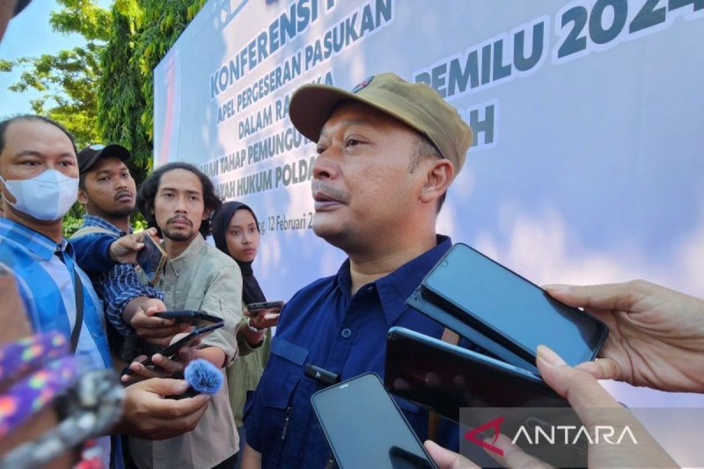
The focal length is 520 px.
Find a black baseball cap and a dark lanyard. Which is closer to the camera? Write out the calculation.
Black baseball cap: at (99, 153), depth ≈ 188.6 cm
Dark lanyard: at (78, 303), depth ≈ 123.8 cm
Compare the depths: 123.8 < 188.6
Closer: dark lanyard
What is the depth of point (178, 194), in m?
1.856
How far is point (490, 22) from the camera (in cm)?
131.2
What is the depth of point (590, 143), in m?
1.137
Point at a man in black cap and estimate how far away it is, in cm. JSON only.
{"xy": [100, 235], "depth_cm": 158.6}
